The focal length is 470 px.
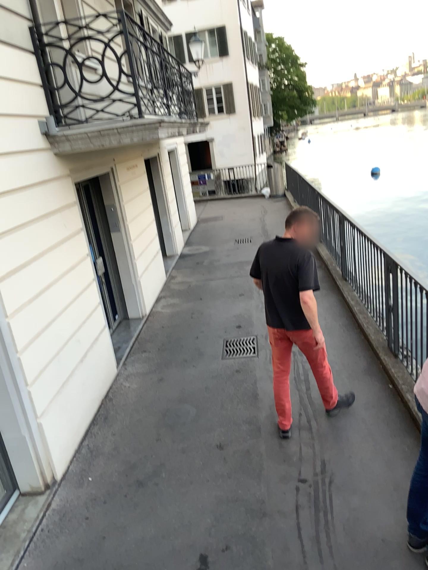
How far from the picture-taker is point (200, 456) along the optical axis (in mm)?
3754

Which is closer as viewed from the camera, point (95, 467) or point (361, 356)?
point (95, 467)

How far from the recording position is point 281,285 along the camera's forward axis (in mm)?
3408

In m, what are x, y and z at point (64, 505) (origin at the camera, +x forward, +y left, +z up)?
(3.44, 1.09, -1.61)

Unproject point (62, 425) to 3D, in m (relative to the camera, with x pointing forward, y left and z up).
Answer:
(3.89, 1.25, -1.17)

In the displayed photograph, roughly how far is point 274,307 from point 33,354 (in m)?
1.83

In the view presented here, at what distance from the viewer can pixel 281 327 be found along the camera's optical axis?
355 centimetres

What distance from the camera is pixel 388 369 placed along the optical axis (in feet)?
14.7

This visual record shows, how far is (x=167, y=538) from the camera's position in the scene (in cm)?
303

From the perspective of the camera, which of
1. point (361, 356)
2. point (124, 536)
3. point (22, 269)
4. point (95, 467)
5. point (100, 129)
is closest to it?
point (124, 536)

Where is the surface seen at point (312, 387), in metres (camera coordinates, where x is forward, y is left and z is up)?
(4.25, -0.87, -0.93)

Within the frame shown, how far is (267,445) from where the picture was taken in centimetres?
377

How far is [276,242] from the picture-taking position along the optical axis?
11.3ft

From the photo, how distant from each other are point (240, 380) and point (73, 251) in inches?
82.6

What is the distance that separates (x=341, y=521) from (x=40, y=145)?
12.2 ft

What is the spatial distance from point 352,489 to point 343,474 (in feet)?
0.51

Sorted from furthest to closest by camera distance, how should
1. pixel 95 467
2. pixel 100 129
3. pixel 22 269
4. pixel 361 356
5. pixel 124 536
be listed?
pixel 361 356 > pixel 100 129 > pixel 95 467 > pixel 22 269 > pixel 124 536

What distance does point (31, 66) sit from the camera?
13.2 feet

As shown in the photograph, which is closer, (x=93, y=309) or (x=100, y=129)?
(x=100, y=129)

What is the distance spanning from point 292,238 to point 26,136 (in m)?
2.30

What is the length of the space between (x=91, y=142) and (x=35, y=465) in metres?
2.81

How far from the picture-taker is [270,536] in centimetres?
293
